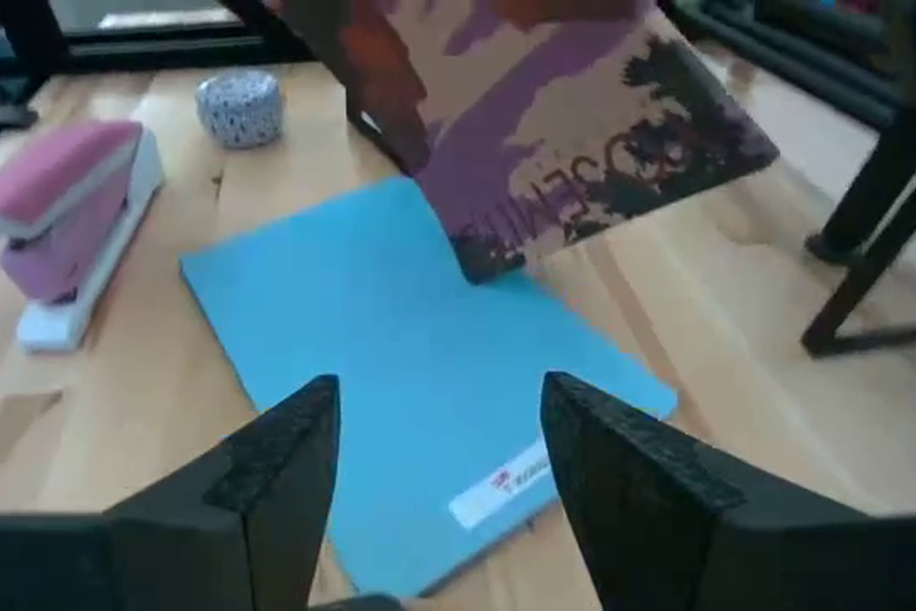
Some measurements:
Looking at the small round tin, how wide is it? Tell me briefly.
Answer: Roughly 5.9 cm.
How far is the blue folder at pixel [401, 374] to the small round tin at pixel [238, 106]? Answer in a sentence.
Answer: The distance is about 24.0 cm.
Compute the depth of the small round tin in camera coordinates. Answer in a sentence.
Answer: I'd say 37.9 cm.
